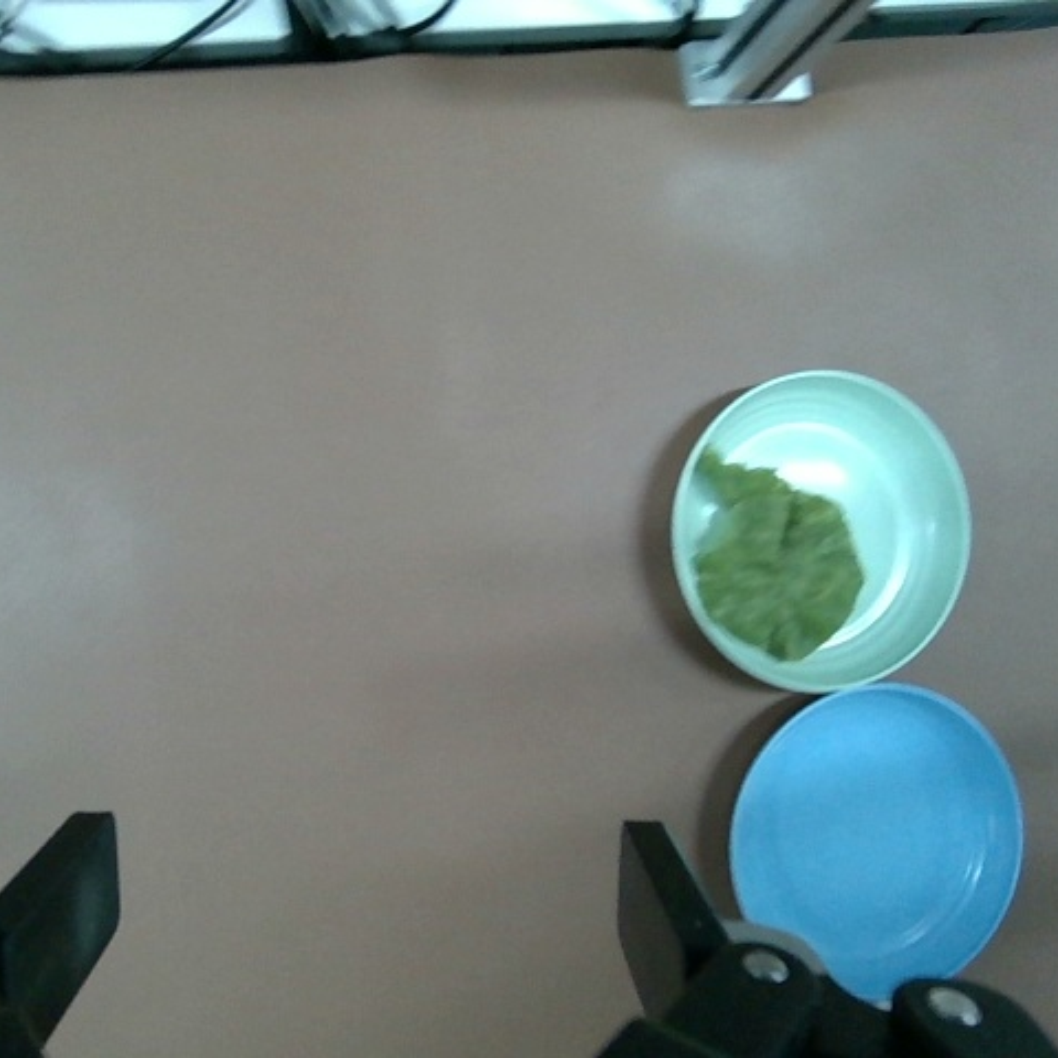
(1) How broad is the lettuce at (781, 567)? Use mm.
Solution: Something like 108 millimeters.
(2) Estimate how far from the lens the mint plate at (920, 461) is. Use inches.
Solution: The camera is 21.4 inches from the mint plate at (920, 461).
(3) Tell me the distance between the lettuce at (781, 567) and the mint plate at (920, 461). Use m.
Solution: That's roughly 0.116 meters.
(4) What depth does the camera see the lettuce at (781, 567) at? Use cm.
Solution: Roughly 53.3 centimeters.
